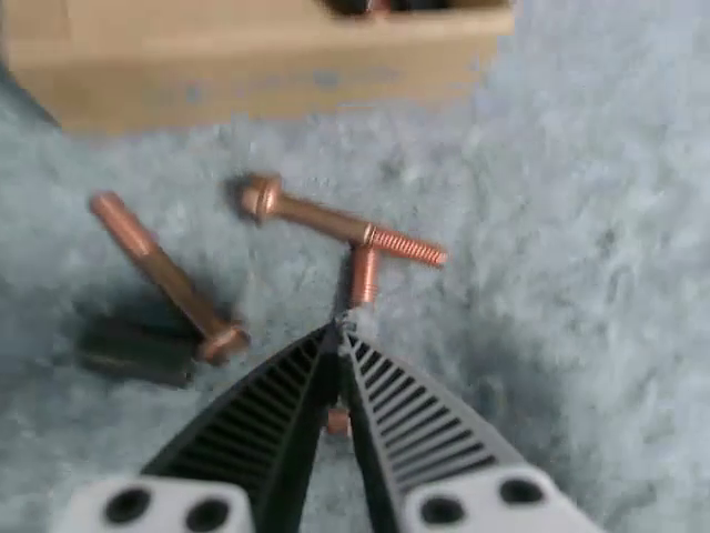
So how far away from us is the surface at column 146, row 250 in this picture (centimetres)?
17.2 centimetres
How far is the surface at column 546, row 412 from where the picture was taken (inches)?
7.3 inches
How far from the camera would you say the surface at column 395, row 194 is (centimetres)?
19.7 centimetres
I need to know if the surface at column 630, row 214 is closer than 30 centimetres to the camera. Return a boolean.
true
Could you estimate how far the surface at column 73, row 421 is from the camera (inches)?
6.5 inches
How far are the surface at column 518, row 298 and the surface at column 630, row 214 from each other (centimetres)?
6.2 centimetres
